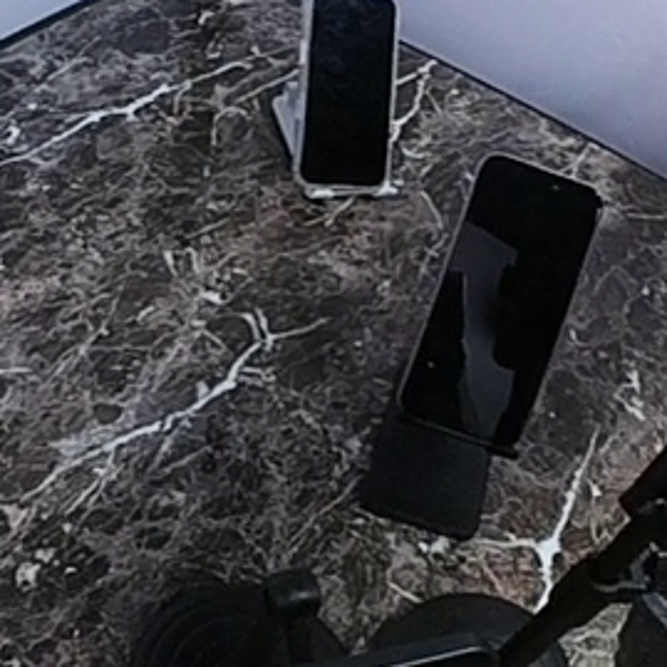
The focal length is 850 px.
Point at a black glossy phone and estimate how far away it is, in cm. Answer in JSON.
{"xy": [519, 249], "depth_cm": 42.3}
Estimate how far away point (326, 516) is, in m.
0.453
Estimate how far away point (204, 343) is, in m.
0.531
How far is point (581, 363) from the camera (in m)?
0.559
